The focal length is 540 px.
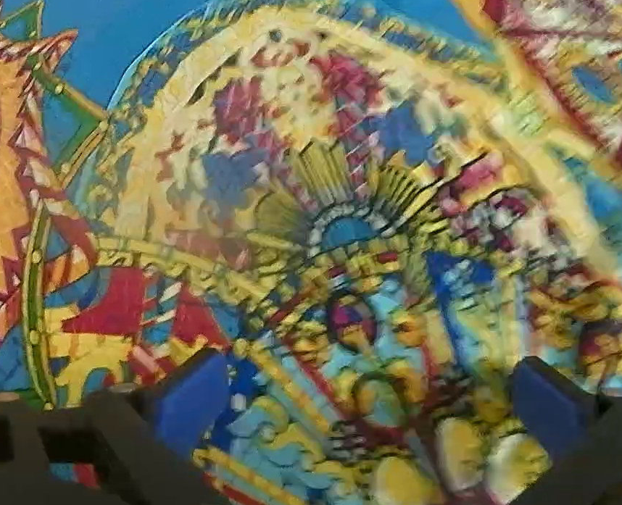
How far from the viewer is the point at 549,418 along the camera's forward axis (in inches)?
4.23

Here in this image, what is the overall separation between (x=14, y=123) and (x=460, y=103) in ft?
0.670

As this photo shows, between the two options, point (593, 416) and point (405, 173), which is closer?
point (593, 416)

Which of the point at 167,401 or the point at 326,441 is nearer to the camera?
the point at 167,401

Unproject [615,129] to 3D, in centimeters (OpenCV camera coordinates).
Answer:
(12.4, -5.1, 19.5)

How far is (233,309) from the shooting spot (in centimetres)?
17.6

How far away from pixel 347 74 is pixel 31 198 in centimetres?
14.3

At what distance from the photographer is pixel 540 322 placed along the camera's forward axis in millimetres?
161

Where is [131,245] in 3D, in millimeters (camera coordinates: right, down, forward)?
(-66, -2, 191)

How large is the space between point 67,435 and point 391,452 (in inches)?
3.67

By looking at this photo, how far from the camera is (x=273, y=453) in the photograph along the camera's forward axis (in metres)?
0.151

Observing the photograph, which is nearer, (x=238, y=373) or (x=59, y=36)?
(x=238, y=373)

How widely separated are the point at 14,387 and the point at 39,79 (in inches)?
6.14

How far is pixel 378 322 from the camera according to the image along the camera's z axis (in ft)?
0.551

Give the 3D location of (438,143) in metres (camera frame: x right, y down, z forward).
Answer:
(0.048, -0.041, 0.198)

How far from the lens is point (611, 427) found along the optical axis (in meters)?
0.077

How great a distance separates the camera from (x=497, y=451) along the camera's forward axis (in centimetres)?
14.4

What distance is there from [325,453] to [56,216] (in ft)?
0.450

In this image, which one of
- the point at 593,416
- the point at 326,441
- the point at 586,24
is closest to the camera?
the point at 593,416

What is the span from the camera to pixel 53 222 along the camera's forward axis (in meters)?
0.200

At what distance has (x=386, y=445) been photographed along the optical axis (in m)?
0.149

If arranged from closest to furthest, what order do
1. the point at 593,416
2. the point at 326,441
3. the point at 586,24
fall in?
the point at 593,416, the point at 326,441, the point at 586,24

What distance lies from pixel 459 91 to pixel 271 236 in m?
0.098
